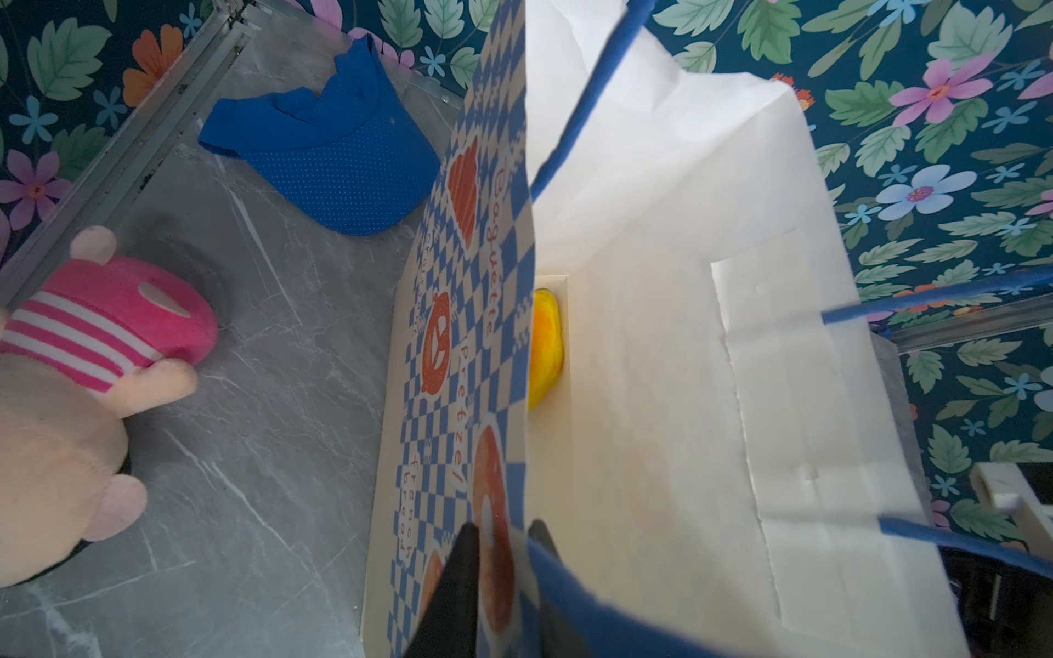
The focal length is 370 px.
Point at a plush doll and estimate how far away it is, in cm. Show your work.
Position in the image: (85, 370)
Opposite edges: (108, 230), (108, 537)
Size in pixels = 537 - 230 = 307 px
Actual size ≈ 17.4 cm
Depth = focal length × actual size / size in pixels = 370 × 17.4 / 307 = 21.0 cm
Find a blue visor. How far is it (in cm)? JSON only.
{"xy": [330, 154], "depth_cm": 33.6}
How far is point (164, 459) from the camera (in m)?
0.26
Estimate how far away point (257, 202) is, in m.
0.34
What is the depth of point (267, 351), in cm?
30.5
